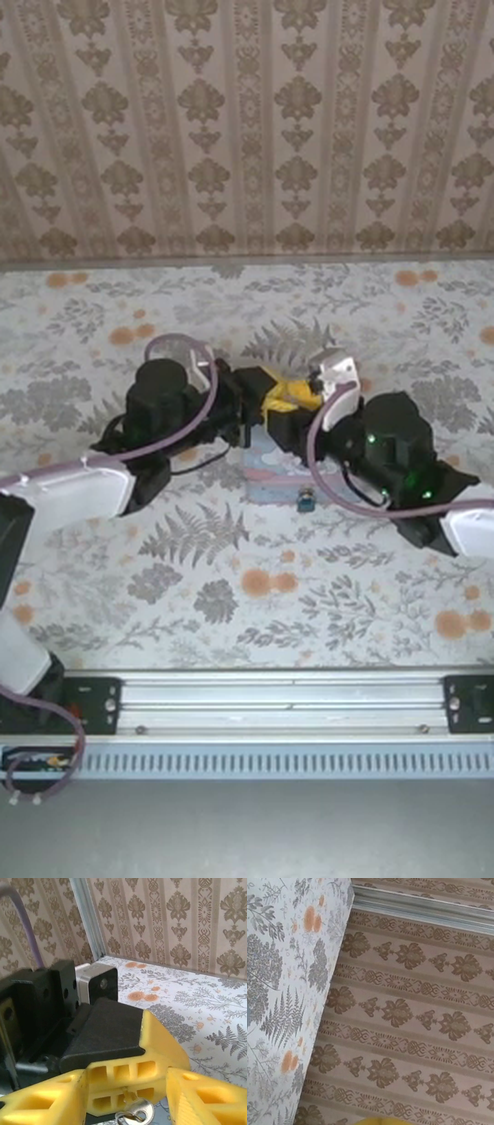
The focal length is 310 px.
What's the depth to the point at 296,998? Don't use digits. Fifty-one centimetres
In this picture, how far from the camera is the point at 322,1112? Don't use digits. Sixty-eight centimetres
is the point at 453,1005 more distant from the lens than the point at 294,964
(Y/N) Y
